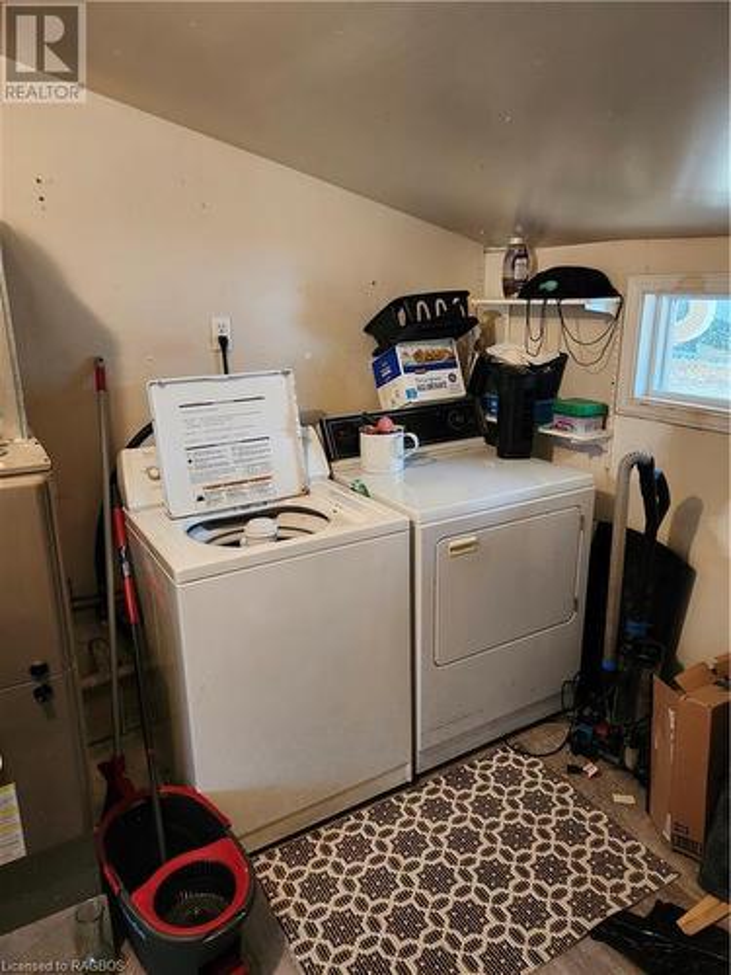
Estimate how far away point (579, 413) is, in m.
2.537
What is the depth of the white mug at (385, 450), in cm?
238.7
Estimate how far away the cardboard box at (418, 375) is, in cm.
268.4
